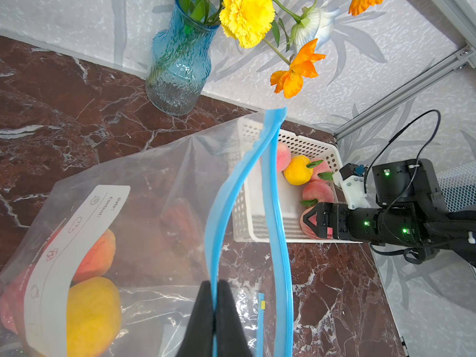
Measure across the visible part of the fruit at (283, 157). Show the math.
Physical span ≈ 6.5 cm
Edges: (283, 170), (284, 143)
Span in pixels = sqrt((284 - 283)^2 + (170 - 143)^2) = 27 px
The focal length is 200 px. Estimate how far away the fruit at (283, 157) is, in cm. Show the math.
Depth = focal length * physical span / span in pixels = 200 * 6.5 / 27 = 48.1 cm
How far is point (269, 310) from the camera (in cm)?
40.7
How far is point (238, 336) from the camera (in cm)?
6.4
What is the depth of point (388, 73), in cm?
59.1
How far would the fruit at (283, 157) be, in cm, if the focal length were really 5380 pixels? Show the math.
Depth = focal length * physical span / span in pixels = 5380 * 6.5 / 27 = 1295.2 cm
